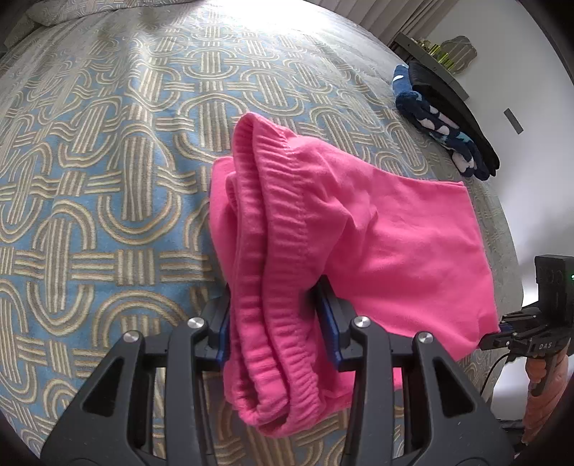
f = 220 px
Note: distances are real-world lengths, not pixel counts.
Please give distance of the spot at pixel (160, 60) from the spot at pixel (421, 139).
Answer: 42 centimeters
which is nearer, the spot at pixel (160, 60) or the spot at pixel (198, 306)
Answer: the spot at pixel (198, 306)
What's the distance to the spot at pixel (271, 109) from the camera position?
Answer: 20 centimeters
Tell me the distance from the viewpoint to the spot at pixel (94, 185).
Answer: 11 centimeters
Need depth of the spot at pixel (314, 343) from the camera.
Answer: 10 centimeters
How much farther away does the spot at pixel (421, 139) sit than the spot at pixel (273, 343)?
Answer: 22 centimeters
